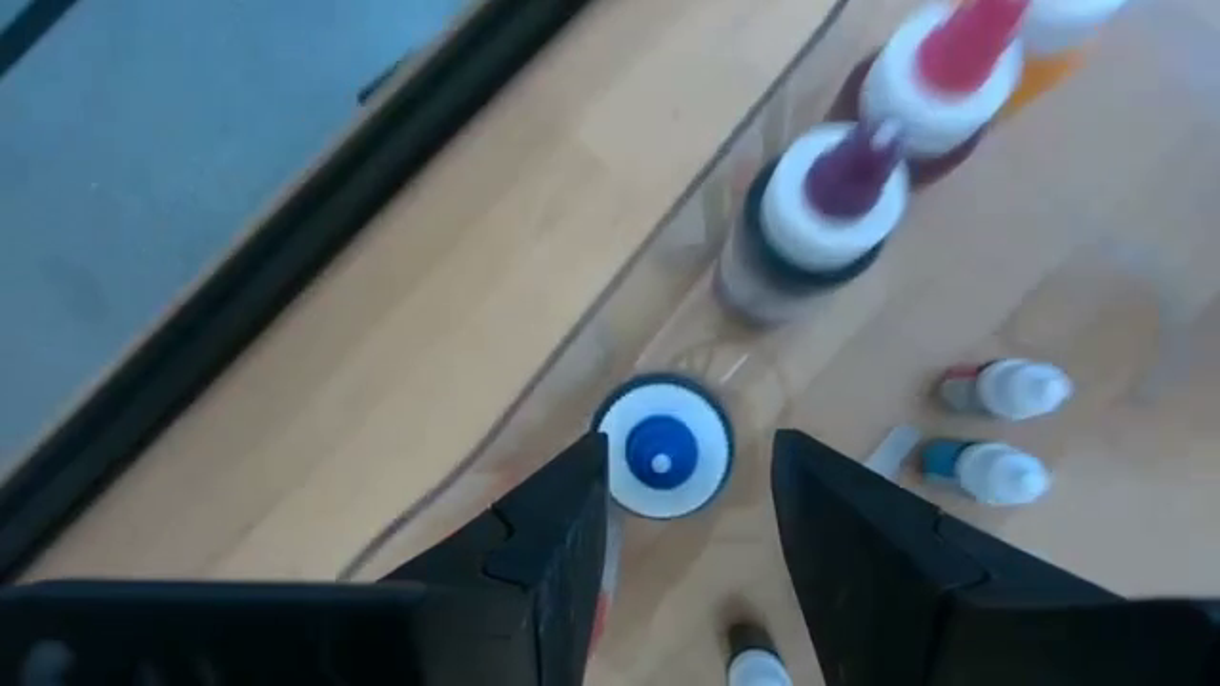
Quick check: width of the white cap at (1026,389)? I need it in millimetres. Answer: Maybe 18 mm.
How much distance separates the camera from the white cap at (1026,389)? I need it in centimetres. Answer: The depth is 18.7 cm.
